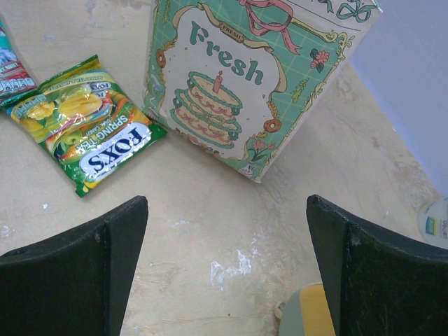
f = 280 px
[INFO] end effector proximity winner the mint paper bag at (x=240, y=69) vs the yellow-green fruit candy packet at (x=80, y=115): the mint paper bag
